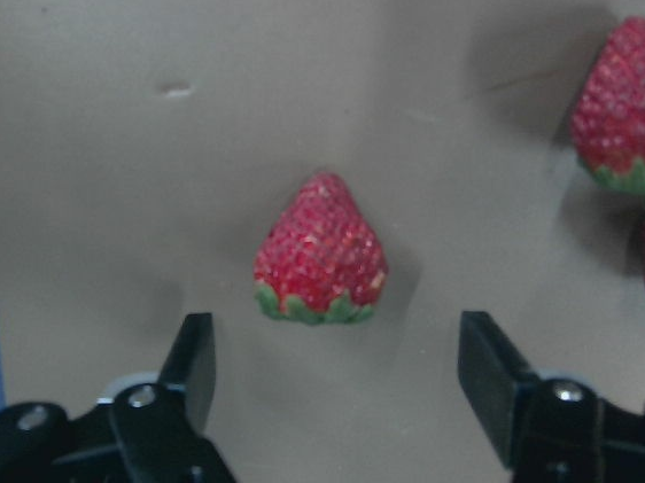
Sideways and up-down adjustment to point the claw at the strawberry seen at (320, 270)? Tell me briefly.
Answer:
Jog 0.6 cm left and 3.2 cm up.
